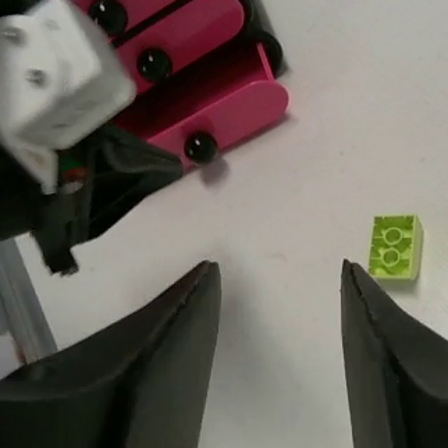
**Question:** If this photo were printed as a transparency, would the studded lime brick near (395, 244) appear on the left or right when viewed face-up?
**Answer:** right

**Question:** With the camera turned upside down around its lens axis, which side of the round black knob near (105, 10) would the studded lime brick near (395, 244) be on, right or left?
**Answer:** left

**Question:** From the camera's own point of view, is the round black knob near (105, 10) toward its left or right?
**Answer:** left

